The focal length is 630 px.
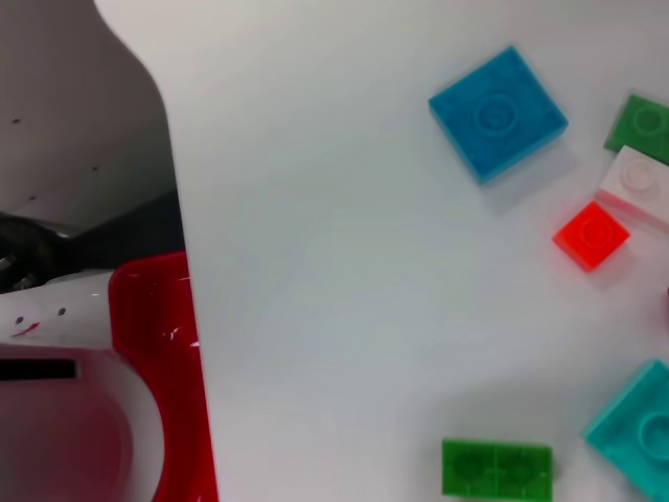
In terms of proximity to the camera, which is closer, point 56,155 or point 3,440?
point 3,440

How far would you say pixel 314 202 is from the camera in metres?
0.218

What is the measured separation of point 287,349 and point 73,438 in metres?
0.430

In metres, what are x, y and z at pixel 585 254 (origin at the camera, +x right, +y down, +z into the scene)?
(0.074, 0.000, 0.193)

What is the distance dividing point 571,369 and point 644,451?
0.097 ft

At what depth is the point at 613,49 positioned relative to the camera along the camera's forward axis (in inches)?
8.25

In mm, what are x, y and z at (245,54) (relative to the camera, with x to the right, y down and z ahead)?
(-35, -73, 232)

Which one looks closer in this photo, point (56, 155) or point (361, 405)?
point (361, 405)

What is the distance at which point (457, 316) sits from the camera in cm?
20.3

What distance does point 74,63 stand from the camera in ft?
2.058

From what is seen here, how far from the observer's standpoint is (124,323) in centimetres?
68.7

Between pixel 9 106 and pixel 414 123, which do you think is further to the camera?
pixel 9 106

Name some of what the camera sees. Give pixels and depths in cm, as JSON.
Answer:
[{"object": "blue block", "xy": [499, 112], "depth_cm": 20.5}]

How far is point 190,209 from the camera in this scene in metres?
0.225

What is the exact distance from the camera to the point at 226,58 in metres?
0.233

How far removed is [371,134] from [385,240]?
0.038m

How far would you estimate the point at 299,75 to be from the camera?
0.227 meters

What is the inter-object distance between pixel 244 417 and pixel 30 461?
0.390m
